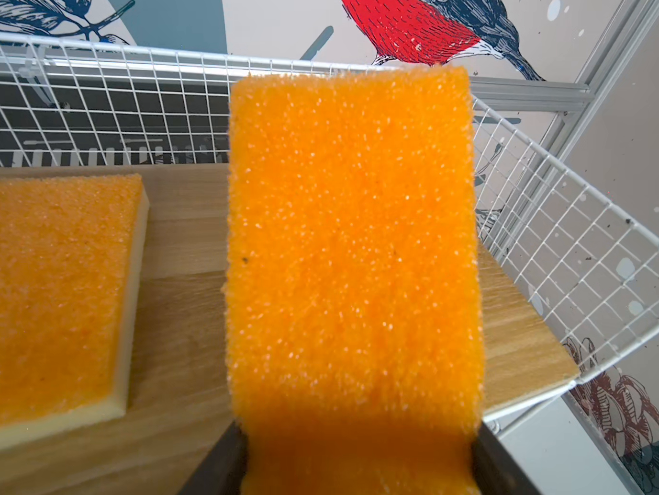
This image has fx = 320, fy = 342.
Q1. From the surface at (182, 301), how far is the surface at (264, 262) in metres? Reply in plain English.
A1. Roughly 0.108 meters.

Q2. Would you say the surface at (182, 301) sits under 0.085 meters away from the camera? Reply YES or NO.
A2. NO

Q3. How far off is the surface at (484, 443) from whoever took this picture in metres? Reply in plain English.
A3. The surface at (484, 443) sits about 0.074 meters away.

